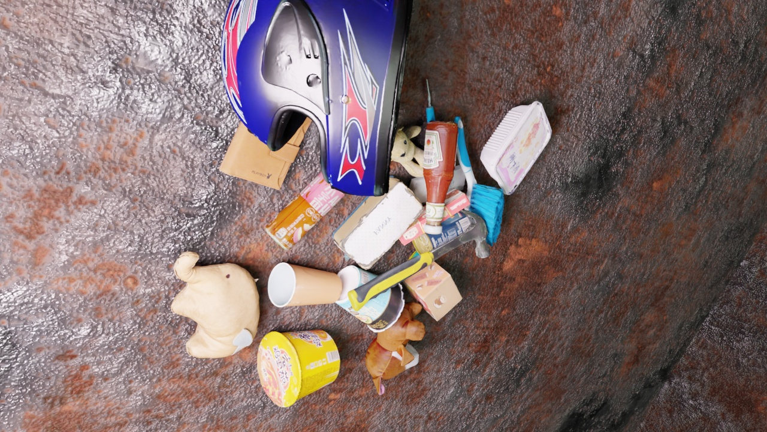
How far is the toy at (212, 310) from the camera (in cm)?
90.7
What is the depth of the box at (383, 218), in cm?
103.1
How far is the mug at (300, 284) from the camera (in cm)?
101.1
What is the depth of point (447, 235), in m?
1.108
